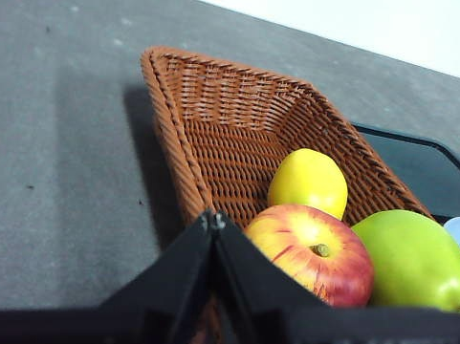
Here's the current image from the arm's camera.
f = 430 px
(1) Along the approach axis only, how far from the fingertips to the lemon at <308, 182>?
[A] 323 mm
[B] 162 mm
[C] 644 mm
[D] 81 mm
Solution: B
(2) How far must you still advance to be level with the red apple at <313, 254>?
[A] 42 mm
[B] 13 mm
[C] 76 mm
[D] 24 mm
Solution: C
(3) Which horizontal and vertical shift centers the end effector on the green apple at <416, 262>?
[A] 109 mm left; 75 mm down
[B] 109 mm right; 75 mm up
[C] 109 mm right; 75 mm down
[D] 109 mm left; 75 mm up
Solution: C
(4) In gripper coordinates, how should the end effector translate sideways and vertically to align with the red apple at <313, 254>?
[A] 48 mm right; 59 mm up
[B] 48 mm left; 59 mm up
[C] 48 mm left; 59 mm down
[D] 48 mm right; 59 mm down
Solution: D
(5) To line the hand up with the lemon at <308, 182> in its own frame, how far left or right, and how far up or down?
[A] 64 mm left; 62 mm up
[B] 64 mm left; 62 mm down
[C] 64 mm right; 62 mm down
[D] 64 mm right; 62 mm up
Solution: C
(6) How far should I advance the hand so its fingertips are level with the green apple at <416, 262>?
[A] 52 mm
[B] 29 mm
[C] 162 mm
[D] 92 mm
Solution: D
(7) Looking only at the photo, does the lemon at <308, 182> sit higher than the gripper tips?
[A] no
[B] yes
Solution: B
